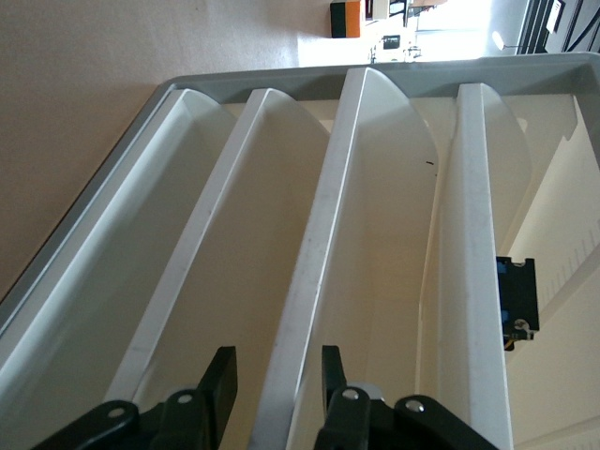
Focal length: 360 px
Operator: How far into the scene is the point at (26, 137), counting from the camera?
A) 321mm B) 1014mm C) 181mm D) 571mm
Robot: C) 181mm
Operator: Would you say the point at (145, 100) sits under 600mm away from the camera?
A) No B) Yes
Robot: B) Yes
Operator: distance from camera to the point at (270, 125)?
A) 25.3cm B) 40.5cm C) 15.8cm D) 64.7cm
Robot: A) 25.3cm
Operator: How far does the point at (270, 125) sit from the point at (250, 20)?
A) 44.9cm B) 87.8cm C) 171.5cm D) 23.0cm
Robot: D) 23.0cm
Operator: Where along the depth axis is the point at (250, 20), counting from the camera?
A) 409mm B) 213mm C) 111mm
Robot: A) 409mm
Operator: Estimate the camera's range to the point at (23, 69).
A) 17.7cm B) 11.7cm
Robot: A) 17.7cm
